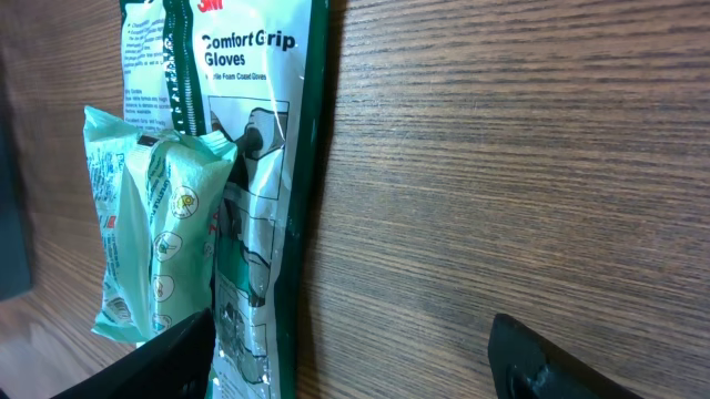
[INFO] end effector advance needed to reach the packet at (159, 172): 61 mm
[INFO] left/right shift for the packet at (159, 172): 76 mm left
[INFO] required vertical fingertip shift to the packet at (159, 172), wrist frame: 22 mm up
